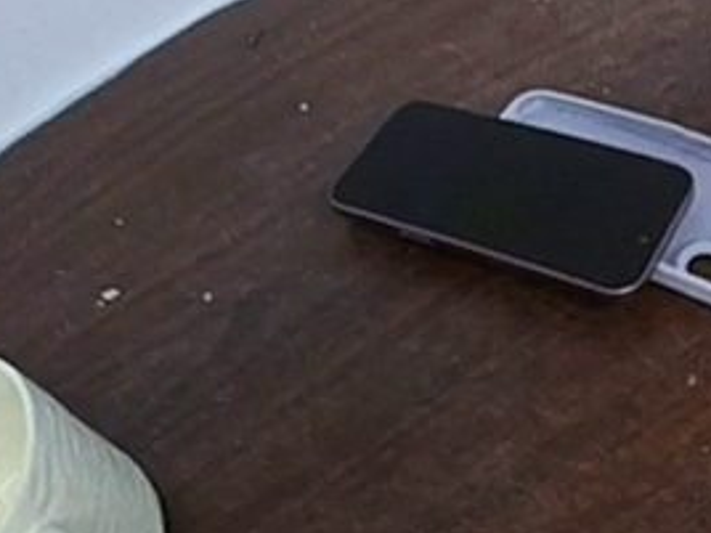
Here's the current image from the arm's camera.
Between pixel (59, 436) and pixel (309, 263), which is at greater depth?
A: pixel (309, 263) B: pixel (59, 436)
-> A
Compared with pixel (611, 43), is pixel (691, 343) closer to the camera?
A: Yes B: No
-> A
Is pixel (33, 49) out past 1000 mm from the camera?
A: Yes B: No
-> B
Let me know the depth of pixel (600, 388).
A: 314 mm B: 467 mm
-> A
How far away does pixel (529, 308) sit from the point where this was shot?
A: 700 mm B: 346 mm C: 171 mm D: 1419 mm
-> B
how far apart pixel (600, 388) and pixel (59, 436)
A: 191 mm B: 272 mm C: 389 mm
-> A
